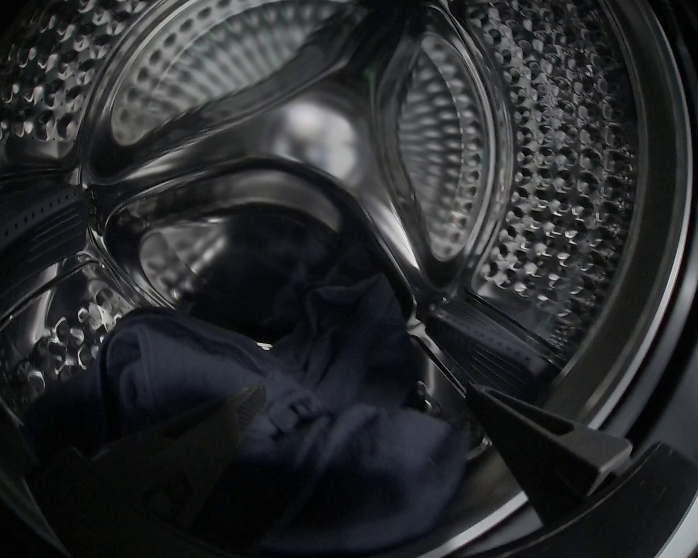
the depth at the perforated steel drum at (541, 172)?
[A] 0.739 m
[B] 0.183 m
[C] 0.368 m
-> [B] 0.183 m
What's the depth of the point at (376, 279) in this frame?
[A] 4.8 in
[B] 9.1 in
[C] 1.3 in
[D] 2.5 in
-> [B] 9.1 in
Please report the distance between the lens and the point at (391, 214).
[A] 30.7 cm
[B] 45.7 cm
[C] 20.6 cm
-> [C] 20.6 cm
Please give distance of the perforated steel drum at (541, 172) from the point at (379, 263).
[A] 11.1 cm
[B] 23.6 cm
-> [B] 23.6 cm
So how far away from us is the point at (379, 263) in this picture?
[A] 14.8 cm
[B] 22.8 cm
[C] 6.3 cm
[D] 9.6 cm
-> [B] 22.8 cm
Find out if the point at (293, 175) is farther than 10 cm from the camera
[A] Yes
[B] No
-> [A] Yes
